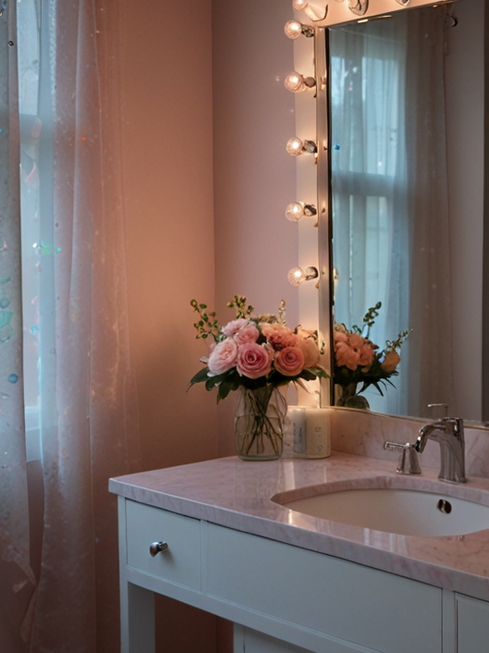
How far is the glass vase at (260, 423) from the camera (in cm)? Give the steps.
Endpoints: (266, 385), (266, 460)
Actual size: about 18.4 cm
Size in the image = 460 - 385 = 75 px
Focal length: about 950 px
Distance = focal length * actual size / size in the image = 950 * 18.4 / 75 = 233.1 cm
